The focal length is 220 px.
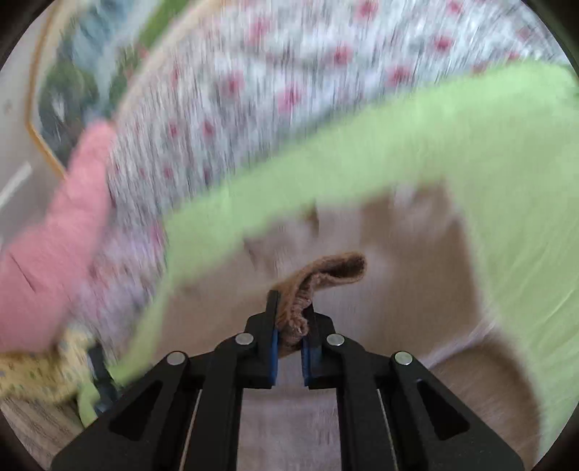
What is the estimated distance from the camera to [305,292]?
0.372 feet

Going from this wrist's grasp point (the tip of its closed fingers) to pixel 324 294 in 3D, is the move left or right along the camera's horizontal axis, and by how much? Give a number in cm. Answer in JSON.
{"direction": "right", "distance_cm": 3.9}

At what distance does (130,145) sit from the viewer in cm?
43.7

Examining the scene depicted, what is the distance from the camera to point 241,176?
0.46 m

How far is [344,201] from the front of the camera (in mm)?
317

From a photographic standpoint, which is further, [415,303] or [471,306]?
[415,303]

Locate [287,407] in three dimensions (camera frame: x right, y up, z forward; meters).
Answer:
(0.001, -0.156, 0.163)

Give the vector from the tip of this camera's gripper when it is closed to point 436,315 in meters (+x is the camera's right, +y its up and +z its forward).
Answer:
(0.115, -0.024, 0.008)

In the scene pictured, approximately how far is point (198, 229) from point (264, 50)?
1.362 ft

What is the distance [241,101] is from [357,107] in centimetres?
20.1

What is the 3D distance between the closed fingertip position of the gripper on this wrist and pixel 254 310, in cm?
15.4

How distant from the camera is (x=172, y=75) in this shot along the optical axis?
1.016 feet

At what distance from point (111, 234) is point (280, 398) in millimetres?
713

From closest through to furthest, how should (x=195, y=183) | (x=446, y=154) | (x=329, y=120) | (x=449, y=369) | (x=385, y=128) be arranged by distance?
(x=449, y=369) < (x=446, y=154) < (x=385, y=128) < (x=329, y=120) < (x=195, y=183)

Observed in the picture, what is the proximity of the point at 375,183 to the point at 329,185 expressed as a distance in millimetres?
74

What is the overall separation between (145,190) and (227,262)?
37.9 cm

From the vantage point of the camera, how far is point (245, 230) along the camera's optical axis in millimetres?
430

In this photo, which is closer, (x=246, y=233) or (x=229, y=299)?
(x=229, y=299)

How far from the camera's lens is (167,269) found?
0.57 m

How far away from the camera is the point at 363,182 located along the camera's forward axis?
310 mm

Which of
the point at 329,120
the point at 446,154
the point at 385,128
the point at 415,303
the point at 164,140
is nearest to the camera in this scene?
the point at 415,303

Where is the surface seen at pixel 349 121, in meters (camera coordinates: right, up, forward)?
(0.105, 0.194, 0.325)

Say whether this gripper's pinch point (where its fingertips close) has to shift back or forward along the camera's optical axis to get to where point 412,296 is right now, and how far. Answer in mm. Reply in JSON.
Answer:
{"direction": "forward", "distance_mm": 37}

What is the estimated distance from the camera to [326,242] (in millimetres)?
278

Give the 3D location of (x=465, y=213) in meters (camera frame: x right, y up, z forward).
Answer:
(0.188, 0.026, 0.178)

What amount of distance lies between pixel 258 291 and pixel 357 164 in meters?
0.24

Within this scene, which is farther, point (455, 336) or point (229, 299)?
point (229, 299)
